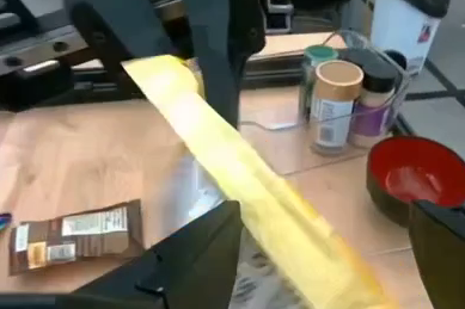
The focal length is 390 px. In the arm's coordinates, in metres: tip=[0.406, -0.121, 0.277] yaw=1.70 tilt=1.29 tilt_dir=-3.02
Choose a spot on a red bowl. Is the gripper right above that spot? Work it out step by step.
Red bowl: at (418, 171)
Where the gripper would land: (322, 221)
Offset right in the picture ≈ 0.155 m
Offset up in the picture ≈ 0.271 m
Picture right, in the arm's axes = (cos(yaw), sin(yaw)) = (cos(1.70), sin(1.70)) = (-0.129, 0.992)
Picture up, in the arm's axes = (-sin(yaw), cos(yaw)) = (-0.992, -0.129)
Move = offset right × picture right + offset up × picture up = 0.155 × (-0.129, 0.992) + 0.271 × (-0.992, -0.129) = (-0.289, 0.119) m
Target = tip + move = (0.406, -0.121) + (-0.289, 0.119) = (0.117, -0.002) m
Length of the move = √((-0.289)² + 0.119²) = 0.313 m
Lined up (within 0.02 m)? 0.313 ≥ 0.02, so no
